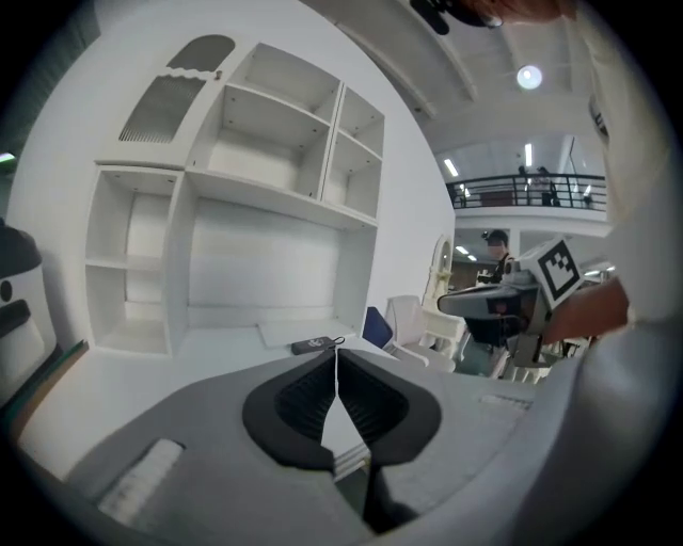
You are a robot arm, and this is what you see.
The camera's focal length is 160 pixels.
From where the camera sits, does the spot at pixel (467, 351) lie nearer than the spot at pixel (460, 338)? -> No.
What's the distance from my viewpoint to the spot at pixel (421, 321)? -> Along the camera's viewing axis, the spot at pixel (421, 321) is 55.0 inches out.
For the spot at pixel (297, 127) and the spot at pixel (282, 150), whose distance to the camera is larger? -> Between the spot at pixel (282, 150) and the spot at pixel (297, 127), the one that lies farther from the camera is the spot at pixel (282, 150).
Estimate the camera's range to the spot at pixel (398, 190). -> The spot at pixel (398, 190) lies at roughly 44.5 inches from the camera.
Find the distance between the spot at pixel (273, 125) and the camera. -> The spot at pixel (273, 125) lies at roughly 18.8 inches from the camera.
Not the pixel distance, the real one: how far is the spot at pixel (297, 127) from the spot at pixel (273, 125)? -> Measured in 3D, the distance from the spot at pixel (297, 127) to the spot at pixel (273, 125) is 3.8 inches.
